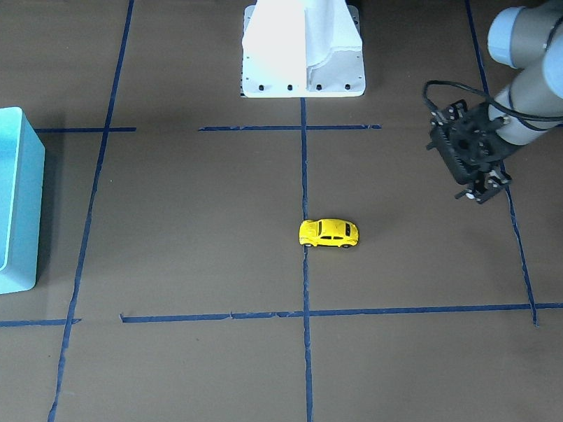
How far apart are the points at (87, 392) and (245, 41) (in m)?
0.766
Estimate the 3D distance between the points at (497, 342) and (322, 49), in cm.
69.2
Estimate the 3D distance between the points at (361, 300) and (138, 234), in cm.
42.2
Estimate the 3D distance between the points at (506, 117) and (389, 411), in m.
0.475
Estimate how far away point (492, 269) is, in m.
0.883
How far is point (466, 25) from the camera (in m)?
1.133
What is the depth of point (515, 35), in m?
0.635
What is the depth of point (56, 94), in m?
1.005
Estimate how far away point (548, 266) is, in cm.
88.9
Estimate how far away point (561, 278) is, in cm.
88.1
